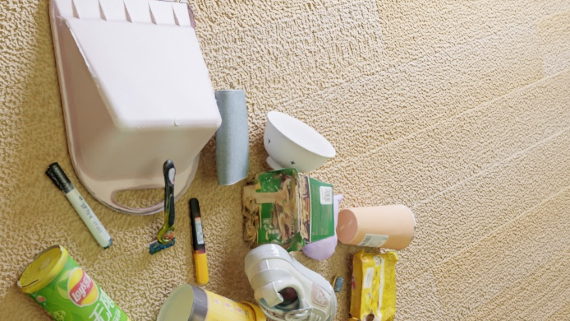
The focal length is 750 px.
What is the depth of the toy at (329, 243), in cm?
120.1
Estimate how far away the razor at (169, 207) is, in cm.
100.1
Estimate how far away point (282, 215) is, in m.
1.066
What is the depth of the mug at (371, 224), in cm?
125.4
